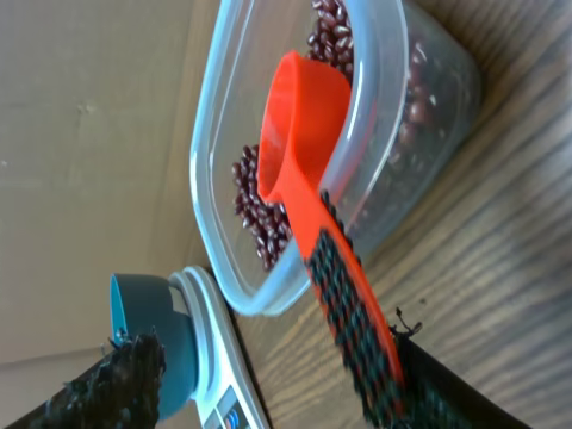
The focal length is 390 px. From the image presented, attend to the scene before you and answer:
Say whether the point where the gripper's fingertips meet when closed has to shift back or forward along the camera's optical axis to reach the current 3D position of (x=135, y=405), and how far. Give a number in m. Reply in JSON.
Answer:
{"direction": "back", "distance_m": 0.019}

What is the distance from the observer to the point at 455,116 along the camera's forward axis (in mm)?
137

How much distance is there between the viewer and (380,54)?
0.321ft

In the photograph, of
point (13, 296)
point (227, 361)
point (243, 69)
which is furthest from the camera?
point (13, 296)

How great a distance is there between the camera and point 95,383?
0.066m

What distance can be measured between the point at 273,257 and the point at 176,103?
0.444 metres

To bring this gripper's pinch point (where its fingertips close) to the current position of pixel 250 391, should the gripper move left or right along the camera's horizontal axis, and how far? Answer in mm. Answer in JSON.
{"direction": "left", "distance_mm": 29}

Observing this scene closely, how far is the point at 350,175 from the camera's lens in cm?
11.1

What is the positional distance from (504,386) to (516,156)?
0.087 meters

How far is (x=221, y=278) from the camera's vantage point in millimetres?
200

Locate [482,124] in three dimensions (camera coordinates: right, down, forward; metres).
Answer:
(0.075, -0.035, 0.149)

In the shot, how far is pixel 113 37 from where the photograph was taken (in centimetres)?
46.9

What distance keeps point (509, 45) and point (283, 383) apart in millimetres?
264

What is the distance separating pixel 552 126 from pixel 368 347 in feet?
0.335

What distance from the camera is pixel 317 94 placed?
15.0 cm

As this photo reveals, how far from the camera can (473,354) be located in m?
0.160

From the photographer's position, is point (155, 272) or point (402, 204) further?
point (155, 272)

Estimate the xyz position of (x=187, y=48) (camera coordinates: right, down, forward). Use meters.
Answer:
(-0.129, -0.218, 0.502)

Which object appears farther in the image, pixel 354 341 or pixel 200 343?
pixel 200 343

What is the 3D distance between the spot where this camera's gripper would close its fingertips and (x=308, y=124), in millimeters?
83

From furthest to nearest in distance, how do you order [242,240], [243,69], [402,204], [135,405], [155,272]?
[155,272], [242,240], [243,69], [402,204], [135,405]

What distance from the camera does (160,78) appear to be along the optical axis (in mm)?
532

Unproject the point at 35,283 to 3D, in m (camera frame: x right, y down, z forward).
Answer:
(-0.492, 0.135, 0.744)

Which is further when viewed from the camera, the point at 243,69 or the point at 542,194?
the point at 243,69

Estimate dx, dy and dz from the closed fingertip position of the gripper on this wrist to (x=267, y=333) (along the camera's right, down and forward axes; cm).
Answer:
(-1.3, 6.3, 22.2)

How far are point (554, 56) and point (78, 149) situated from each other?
0.594 m

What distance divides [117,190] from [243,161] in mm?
497
